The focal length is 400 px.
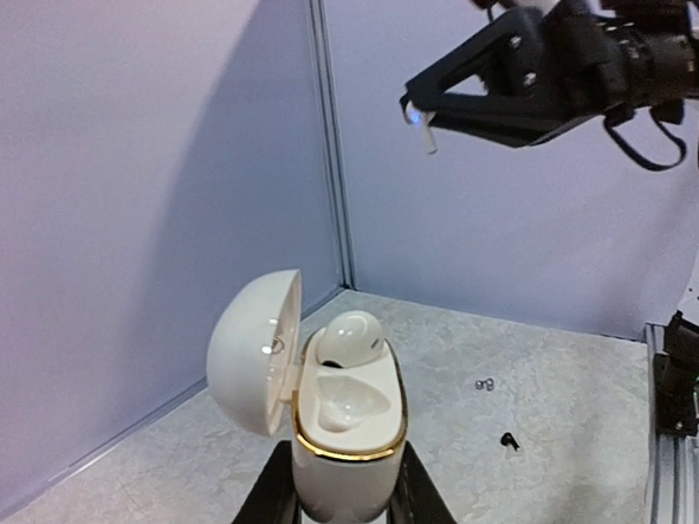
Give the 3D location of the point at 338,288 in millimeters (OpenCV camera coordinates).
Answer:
(-28, 68, 1057)

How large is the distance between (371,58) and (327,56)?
0.121 m

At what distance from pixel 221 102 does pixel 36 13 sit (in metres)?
0.372

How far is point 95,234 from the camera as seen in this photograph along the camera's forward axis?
0.516m

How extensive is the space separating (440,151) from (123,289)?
0.655 m

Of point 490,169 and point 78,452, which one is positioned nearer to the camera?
point 78,452

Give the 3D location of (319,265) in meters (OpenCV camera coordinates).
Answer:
(-0.072, 0.009, 0.986)

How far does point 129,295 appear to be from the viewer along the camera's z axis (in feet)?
1.885

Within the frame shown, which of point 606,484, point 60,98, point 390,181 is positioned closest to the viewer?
point 606,484

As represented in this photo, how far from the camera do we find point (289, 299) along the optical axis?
3.60 inches

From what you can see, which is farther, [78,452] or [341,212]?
[341,212]

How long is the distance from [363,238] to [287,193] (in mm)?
241

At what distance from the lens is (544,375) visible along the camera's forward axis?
0.601m

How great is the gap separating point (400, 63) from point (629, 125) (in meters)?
0.478

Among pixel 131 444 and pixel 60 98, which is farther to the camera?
pixel 131 444

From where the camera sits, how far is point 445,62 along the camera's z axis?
177 millimetres

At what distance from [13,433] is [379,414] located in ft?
2.115

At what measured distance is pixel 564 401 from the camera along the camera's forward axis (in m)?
0.535

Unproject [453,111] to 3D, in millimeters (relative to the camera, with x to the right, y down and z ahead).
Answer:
(53, -75, 188)

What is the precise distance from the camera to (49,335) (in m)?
0.464

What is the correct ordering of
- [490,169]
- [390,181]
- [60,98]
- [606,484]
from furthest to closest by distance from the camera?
[390,181] → [490,169] → [60,98] → [606,484]

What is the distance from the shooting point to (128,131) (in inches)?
20.99

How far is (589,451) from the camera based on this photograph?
17.20 inches
